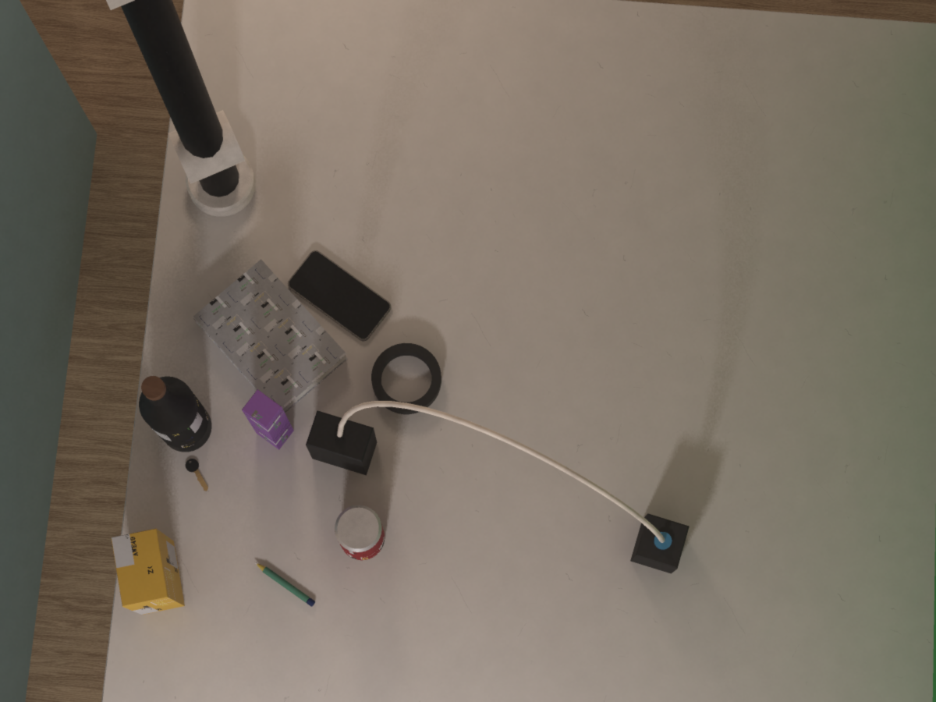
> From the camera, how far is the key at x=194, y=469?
2.58 metres
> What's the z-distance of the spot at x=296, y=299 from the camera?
2.61 metres
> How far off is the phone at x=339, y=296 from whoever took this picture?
2.64 metres
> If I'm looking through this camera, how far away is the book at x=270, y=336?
2.60 metres
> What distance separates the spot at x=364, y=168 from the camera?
2.69 metres
